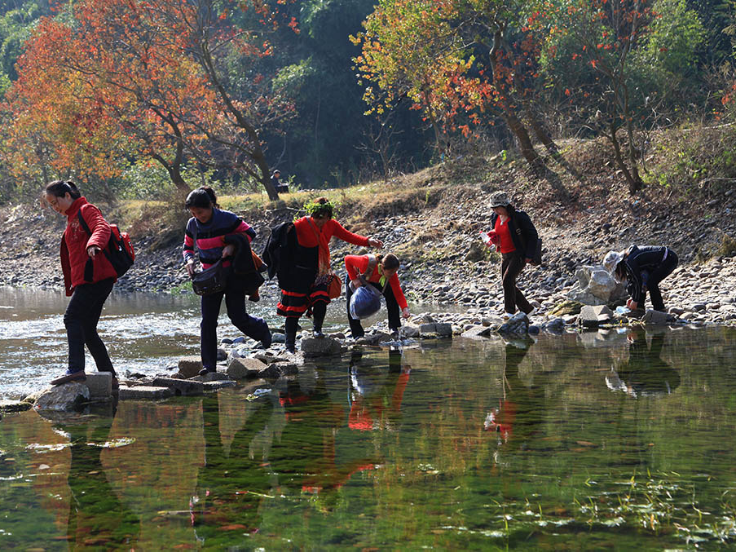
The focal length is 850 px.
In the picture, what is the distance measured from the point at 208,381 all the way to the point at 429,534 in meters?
4.57

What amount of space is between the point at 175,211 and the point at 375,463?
23.6 metres

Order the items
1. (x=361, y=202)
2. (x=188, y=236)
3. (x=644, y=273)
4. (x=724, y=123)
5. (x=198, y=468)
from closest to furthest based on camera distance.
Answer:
(x=198, y=468) < (x=188, y=236) < (x=644, y=273) < (x=724, y=123) < (x=361, y=202)

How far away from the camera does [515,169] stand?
72.2 feet

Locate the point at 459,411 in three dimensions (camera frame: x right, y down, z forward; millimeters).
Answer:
(663, 983, 6151)

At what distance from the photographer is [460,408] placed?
6276mm

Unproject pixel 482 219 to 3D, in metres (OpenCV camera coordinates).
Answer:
(2.75, -1.35, 20.26)

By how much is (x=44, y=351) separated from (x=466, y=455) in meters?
7.62

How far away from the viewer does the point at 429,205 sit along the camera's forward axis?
2240 cm

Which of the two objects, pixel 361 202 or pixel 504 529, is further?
pixel 361 202

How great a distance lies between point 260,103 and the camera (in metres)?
38.2

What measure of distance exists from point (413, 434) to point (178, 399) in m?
2.54

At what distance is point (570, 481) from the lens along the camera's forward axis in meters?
4.23

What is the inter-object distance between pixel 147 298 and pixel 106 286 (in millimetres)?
13568

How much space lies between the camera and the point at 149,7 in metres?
25.0

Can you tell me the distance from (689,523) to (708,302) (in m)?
9.47

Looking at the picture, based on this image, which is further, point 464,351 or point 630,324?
point 630,324

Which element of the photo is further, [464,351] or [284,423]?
[464,351]

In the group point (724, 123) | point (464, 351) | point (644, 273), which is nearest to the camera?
point (464, 351)

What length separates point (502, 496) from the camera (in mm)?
4033

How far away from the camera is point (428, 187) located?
23.3 m

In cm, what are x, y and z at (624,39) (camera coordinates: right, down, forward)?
(593, -546, 1962)

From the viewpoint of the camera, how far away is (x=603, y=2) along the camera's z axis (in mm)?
18449
